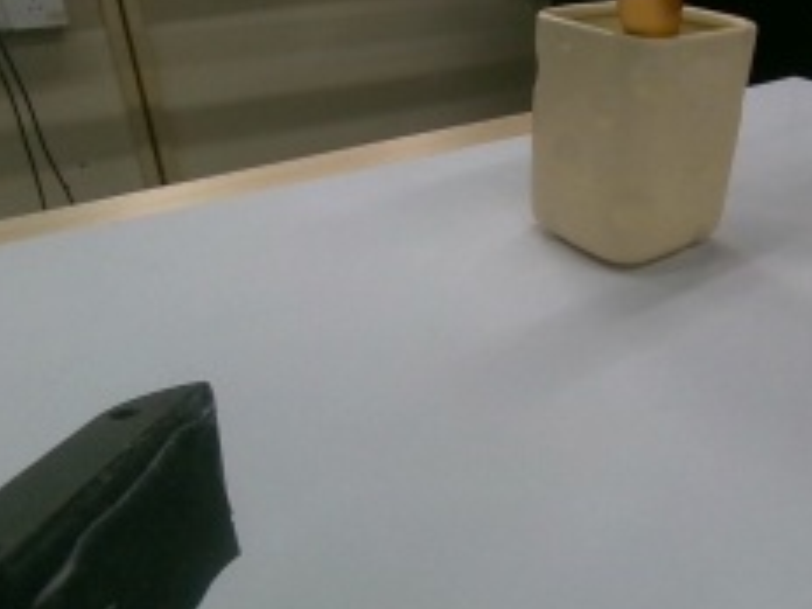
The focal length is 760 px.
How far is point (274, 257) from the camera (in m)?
0.38
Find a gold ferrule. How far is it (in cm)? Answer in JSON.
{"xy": [649, 8], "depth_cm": 30.4}
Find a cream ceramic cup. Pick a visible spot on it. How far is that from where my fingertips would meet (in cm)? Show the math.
Where the fingertips would meet: at (569, 411), depth: about 11.4 cm
Cream ceramic cup: at (635, 96), depth: about 32.4 cm
Forward = object depth - fingertip depth = 32.4 - 11.4 = 21.0 cm
Right of the fingertips: about 4.6 cm
Down from the fingertips: about -12.1 cm
Straight-line distance = sqrt(forward^2 + right^2 + down^2) = sqrt(21.0^2 + 4.6^2 + (-12.1)^2) = 24.7 cm
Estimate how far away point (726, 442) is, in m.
0.27
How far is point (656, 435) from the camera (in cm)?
27.1
